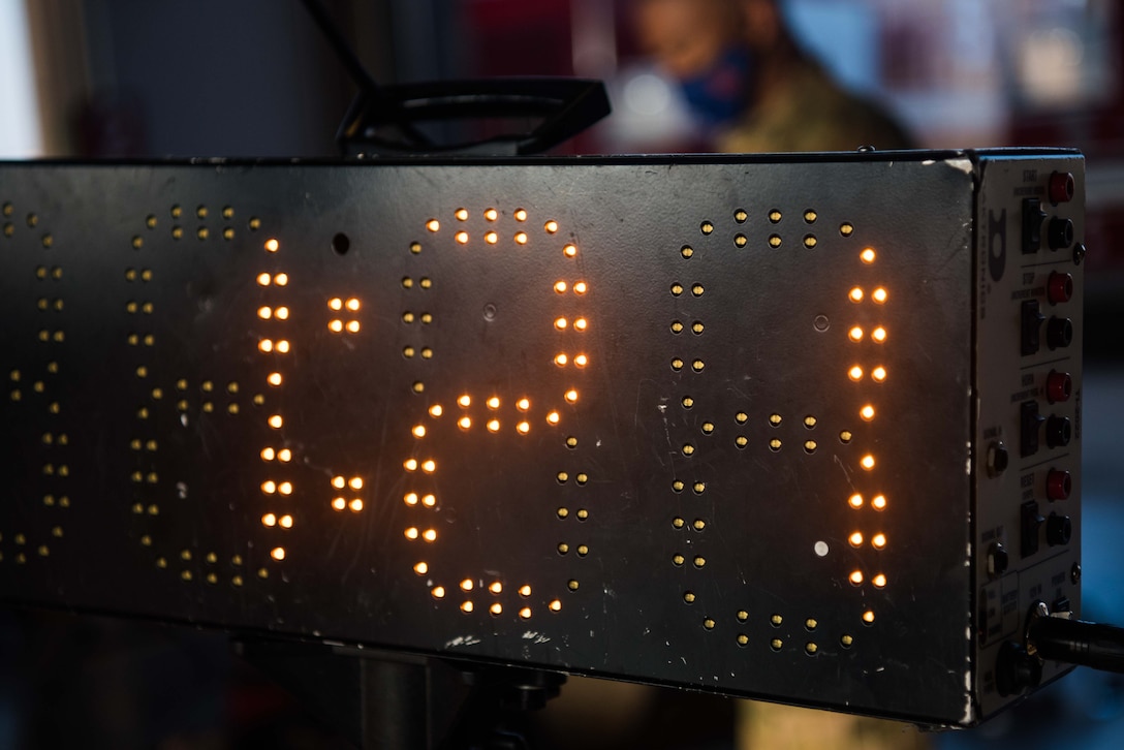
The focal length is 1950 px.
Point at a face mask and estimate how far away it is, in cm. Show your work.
Pixel: (720, 89)
Edges: (698, 119), (748, 51)
Apparent span = √((748 - 698)² + (119 - 51)²) = 84 px
Actual span ≈ 13.0 cm
Depth = focal length × actual span / apparent span = 1950 × 13.0 / 84 = 301.8 cm
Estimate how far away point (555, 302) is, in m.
1.452
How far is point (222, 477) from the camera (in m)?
1.575
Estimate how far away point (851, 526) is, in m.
1.364
